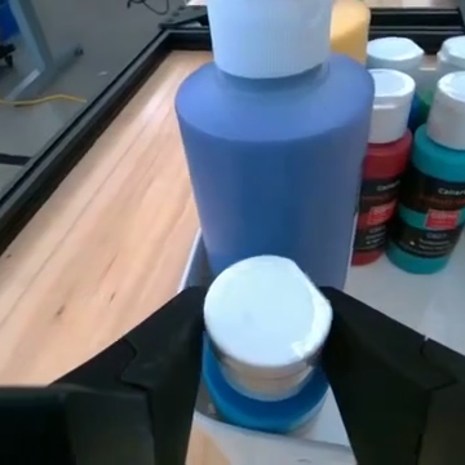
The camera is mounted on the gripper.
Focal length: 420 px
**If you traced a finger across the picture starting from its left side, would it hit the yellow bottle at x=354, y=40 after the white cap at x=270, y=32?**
yes

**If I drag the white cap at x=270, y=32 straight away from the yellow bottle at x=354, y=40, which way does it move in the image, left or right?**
left

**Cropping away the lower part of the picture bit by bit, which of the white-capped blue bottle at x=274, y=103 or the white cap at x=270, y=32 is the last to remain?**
the white cap

